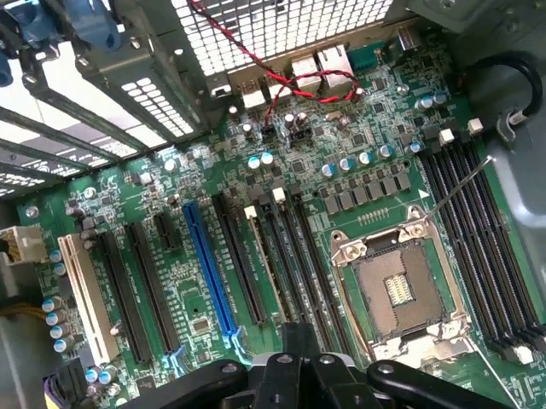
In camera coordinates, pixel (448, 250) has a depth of twenty-three centimetres.
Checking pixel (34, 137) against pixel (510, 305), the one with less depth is pixel (34, 137).
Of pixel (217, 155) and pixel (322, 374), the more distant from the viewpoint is pixel (217, 155).
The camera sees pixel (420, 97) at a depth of twenty-four centimetres.
